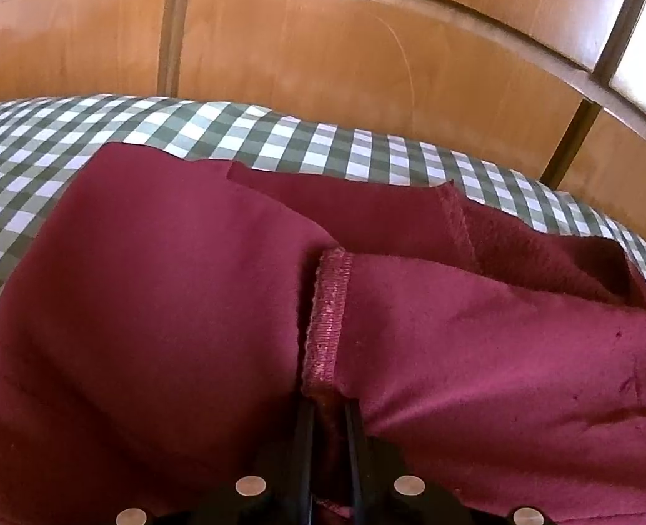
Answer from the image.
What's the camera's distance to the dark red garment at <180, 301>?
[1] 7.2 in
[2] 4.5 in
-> [2]
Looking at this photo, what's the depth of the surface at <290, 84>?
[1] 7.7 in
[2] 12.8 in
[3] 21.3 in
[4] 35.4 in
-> [2]
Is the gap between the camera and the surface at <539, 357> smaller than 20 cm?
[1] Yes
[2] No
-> [1]
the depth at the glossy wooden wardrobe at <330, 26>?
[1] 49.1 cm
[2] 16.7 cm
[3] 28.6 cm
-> [3]
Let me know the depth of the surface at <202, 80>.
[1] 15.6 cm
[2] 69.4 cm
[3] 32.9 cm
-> [3]
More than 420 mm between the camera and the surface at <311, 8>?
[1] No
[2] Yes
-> [1]
